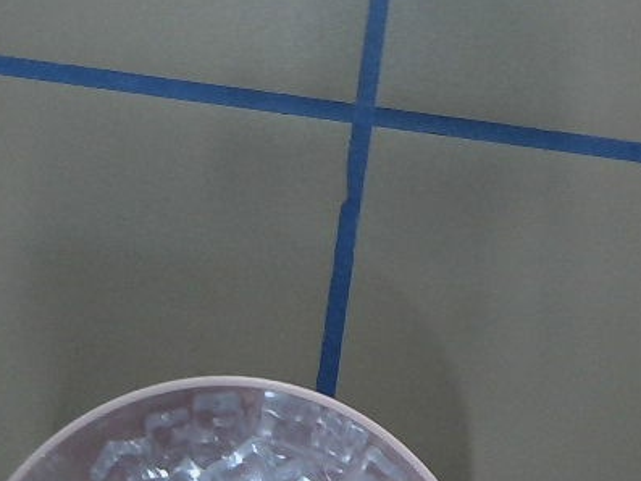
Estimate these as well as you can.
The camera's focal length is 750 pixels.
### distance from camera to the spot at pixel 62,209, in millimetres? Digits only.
379

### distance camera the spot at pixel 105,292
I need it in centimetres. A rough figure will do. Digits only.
38

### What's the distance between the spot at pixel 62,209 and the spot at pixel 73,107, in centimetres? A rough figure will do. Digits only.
5

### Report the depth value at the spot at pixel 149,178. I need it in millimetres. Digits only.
379

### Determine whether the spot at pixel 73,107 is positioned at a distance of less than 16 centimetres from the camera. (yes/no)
No.

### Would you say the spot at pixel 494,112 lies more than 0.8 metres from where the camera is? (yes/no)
No.

